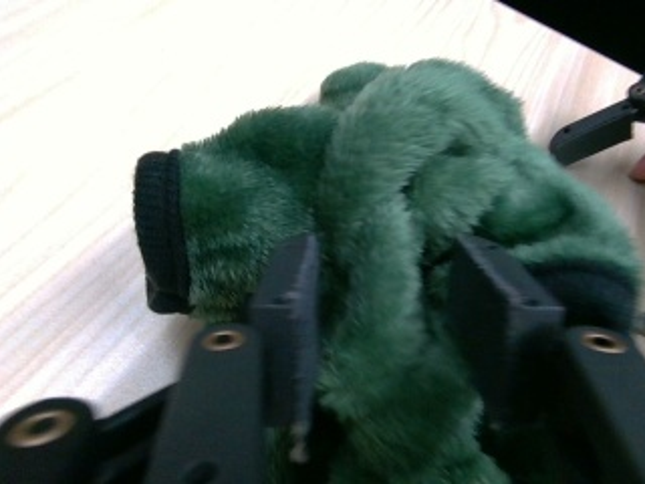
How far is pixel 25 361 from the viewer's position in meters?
0.142

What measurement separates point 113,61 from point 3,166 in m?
0.074

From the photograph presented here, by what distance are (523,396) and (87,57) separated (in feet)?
0.772

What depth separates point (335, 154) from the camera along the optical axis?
0.088 meters

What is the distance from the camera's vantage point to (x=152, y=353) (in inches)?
5.86

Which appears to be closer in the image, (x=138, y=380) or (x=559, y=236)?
(x=559, y=236)

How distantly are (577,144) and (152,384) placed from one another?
0.219 meters

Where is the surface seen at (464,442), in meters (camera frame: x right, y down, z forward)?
(0.033, 0.047, 0.100)

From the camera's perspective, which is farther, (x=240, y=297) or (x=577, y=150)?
(x=577, y=150)

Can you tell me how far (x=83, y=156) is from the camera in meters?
0.185

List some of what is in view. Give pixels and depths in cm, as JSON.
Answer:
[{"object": "green plush garment", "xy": [404, 202], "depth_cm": 8.8}]

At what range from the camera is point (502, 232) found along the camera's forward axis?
9.0 centimetres

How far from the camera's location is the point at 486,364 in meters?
0.074

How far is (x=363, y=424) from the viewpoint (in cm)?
10.3

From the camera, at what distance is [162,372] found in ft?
0.481

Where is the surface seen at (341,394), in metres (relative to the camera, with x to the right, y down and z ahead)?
(0.004, 0.034, 0.099)

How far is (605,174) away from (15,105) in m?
0.296

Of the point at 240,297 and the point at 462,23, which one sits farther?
the point at 462,23
